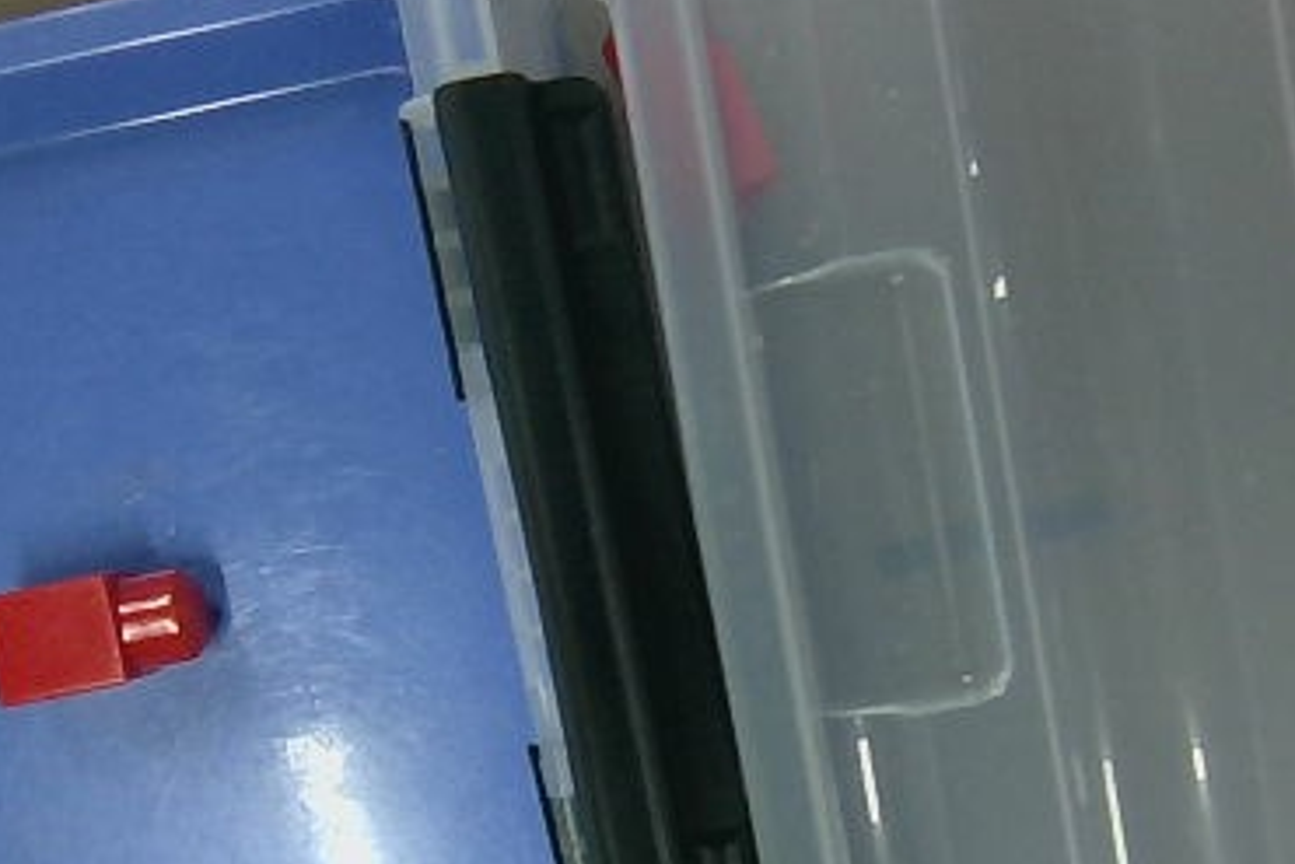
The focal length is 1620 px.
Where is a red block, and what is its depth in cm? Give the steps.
Position in the image: (99, 627)
Endpoints: (87, 574), (109, 684)
Apparent size = √((109 - 87)² + (684 - 574)²) = 112 px
Actual size ≈ 3.1 cm
Depth = focal length · actual size / apparent size = 1620 · 3.1 / 112 = 44.8 cm
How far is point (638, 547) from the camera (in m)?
0.301
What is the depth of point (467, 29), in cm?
29.6
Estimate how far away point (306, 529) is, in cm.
47.1
